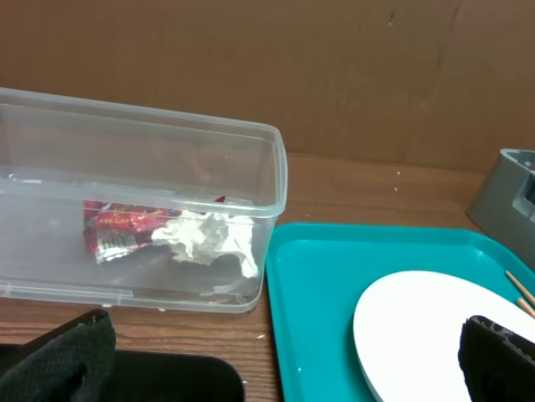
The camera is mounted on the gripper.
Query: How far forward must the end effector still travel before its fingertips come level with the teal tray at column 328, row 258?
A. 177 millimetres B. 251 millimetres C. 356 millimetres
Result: B
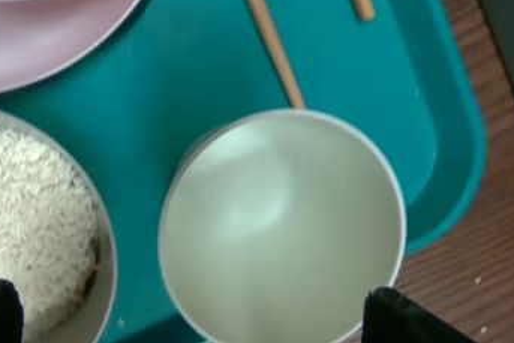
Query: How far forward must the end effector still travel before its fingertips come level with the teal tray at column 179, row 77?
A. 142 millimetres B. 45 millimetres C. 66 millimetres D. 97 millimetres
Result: A
